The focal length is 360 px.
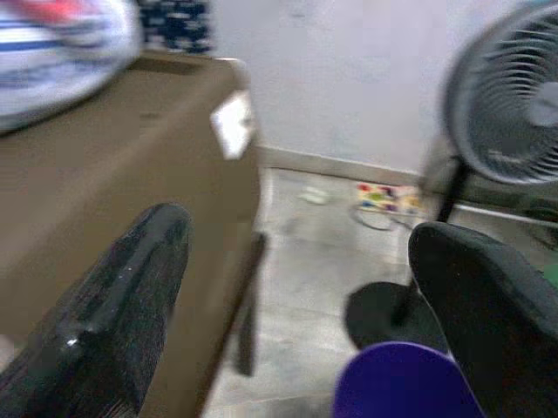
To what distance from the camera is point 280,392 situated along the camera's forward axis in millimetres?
816

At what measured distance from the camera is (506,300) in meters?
0.064

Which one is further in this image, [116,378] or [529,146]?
[529,146]

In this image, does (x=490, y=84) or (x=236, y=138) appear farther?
(x=490, y=84)

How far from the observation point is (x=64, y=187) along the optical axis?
0.199 meters

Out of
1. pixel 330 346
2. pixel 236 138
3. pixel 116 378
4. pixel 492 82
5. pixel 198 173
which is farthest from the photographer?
pixel 330 346

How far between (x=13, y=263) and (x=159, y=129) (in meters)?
0.138

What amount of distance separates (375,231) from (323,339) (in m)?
0.481

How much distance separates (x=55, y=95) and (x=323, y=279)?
2.929 ft

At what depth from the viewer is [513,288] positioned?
0.208ft

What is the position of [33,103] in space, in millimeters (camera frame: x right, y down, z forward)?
(-188, -81, 270)

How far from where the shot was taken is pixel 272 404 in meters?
0.795

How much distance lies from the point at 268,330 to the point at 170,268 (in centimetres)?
89.5

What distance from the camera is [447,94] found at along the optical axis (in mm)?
531

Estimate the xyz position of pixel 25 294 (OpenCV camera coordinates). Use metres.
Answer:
(-0.115, 0.039, 0.160)

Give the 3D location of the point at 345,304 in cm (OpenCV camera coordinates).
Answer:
(18.5, 27.0, 100.0)

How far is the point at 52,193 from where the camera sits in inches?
7.89

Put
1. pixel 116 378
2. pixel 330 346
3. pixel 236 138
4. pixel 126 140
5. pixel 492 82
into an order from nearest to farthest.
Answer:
1. pixel 116 378
2. pixel 126 140
3. pixel 236 138
4. pixel 492 82
5. pixel 330 346

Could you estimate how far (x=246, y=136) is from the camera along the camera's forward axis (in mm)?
425

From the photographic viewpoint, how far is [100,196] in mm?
202

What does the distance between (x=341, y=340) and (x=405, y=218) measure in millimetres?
599

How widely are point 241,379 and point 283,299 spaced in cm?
24.6

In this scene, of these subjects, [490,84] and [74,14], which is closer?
[74,14]
